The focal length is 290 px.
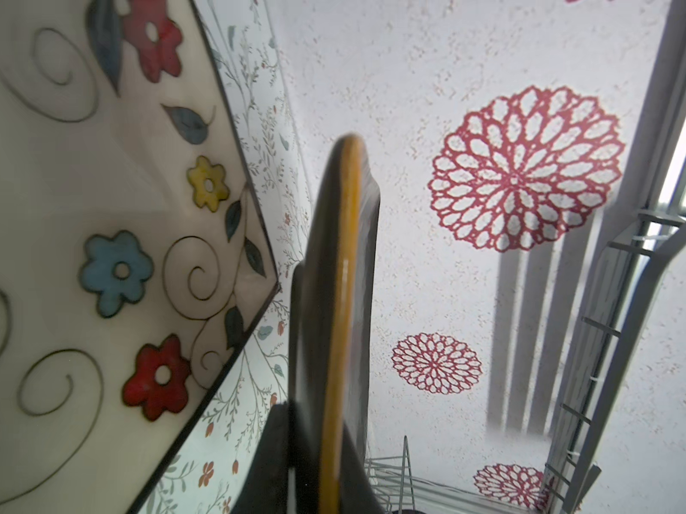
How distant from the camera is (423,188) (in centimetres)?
45.0

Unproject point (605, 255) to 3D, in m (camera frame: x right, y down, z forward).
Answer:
(0.276, -0.001, 0.348)

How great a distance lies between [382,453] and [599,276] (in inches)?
28.99

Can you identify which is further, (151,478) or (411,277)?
(411,277)

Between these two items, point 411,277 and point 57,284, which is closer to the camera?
point 57,284

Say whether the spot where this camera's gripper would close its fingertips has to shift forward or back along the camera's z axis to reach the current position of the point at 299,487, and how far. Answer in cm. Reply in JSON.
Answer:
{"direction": "back", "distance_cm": 3.0}

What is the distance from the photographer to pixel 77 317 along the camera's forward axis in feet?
0.353

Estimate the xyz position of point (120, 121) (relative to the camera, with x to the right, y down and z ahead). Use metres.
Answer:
(-0.109, -0.062, 0.127)

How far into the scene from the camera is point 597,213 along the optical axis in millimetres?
420

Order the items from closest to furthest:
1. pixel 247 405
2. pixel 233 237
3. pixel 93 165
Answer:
pixel 93 165, pixel 233 237, pixel 247 405

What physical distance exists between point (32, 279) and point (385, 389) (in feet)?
2.350

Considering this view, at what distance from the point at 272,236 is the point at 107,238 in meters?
0.208

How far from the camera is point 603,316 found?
36.5cm

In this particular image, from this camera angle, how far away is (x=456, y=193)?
44.4cm

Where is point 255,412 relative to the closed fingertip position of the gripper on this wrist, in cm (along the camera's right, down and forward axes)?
(-7.7, 9.9, 19.3)

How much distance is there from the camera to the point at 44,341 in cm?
9.6

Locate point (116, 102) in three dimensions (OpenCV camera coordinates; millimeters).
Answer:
(-109, -70, 126)

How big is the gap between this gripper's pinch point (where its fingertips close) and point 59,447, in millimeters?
99

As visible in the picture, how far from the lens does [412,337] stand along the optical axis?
609 mm

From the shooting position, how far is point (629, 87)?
35.0 centimetres

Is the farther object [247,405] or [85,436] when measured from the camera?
[247,405]

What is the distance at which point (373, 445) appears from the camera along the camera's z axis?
33.33 inches

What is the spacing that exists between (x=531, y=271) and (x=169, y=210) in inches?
19.92

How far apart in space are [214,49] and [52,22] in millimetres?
166

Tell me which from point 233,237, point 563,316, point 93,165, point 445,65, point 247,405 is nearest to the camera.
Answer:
point 93,165

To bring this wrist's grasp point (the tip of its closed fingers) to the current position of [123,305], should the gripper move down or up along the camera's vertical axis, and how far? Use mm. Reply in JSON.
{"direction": "up", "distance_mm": 28}

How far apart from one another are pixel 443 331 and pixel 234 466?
43.9 cm
